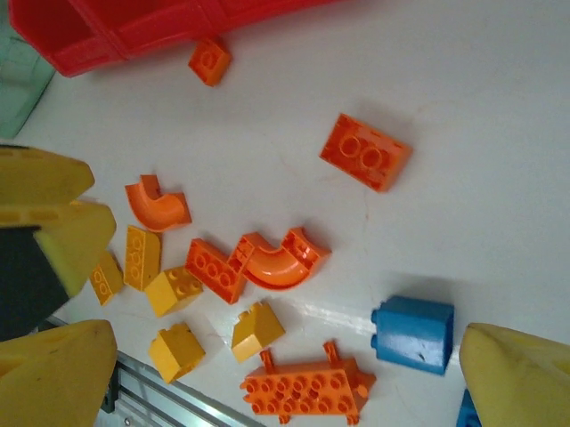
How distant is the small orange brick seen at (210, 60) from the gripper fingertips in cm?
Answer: Roughly 26.4cm
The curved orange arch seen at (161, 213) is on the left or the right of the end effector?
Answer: Left
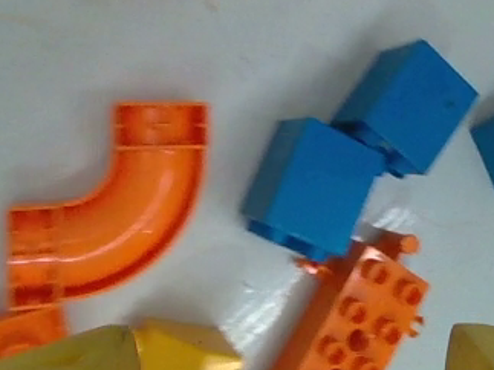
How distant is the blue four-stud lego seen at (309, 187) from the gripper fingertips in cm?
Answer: Roughly 10.7cm
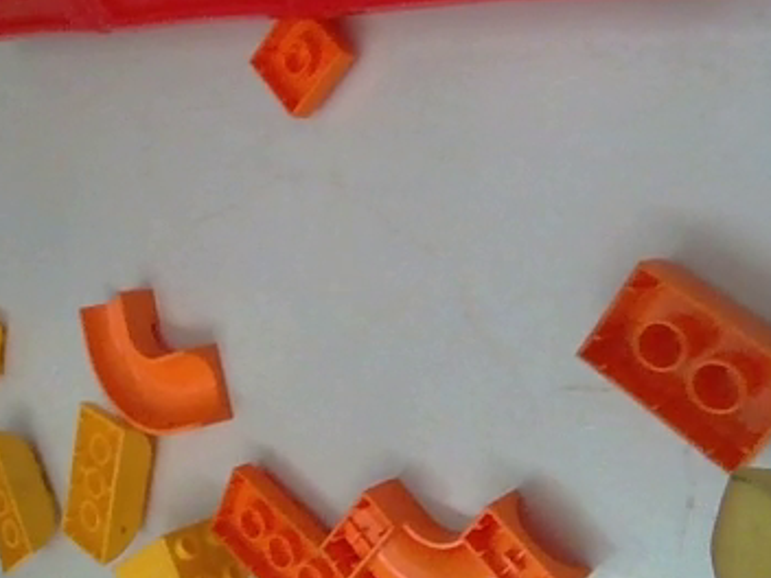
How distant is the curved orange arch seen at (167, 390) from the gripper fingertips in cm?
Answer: Roughly 27.1cm
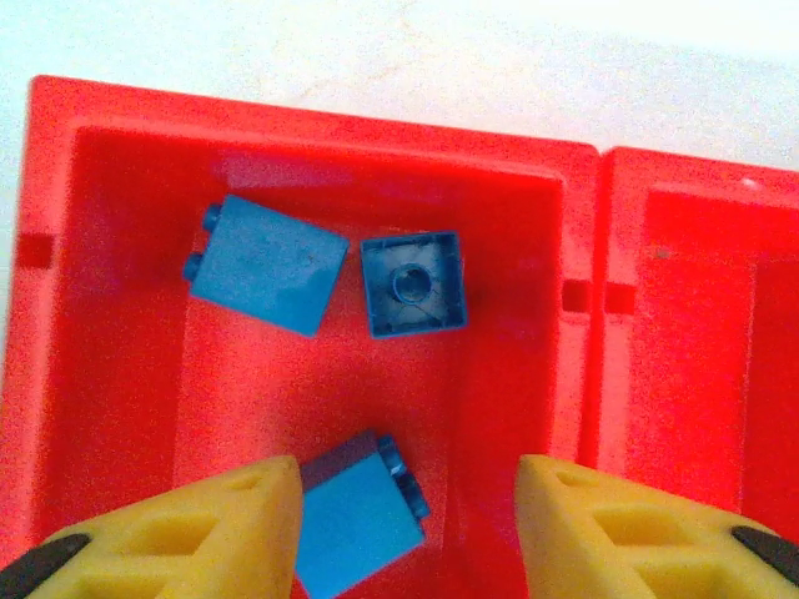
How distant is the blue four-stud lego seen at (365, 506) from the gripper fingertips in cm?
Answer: Roughly 5.9cm
